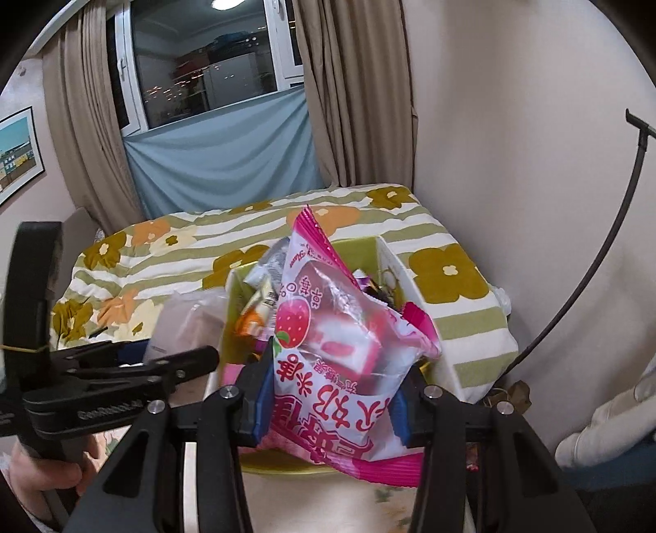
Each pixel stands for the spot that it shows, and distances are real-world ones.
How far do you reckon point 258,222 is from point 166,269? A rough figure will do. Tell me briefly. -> 46 cm
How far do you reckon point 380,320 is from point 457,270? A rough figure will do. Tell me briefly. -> 75 cm
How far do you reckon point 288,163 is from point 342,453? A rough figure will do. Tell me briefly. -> 156 cm
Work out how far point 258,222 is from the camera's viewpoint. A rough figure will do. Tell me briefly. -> Around 105 cm.
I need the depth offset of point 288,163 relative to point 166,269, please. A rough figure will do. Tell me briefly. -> About 49 cm further away.
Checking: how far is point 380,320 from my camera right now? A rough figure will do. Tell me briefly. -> Estimated at 9 cm.
